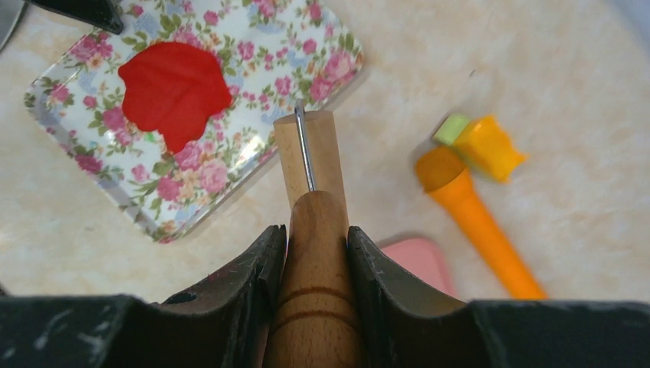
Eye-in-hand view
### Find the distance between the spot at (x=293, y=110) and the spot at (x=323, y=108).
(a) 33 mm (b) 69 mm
a

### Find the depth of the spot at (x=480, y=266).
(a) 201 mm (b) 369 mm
b

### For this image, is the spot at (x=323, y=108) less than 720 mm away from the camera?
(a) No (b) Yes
b

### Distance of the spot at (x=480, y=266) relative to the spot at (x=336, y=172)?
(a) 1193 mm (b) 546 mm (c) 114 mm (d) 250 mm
d

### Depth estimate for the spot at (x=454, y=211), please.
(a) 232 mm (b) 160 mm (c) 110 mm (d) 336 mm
d

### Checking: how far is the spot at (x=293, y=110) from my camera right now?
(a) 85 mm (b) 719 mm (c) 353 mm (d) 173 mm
c

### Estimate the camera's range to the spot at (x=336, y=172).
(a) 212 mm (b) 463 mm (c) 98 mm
a

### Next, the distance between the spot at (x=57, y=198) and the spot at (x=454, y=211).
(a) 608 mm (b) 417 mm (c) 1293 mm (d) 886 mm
b

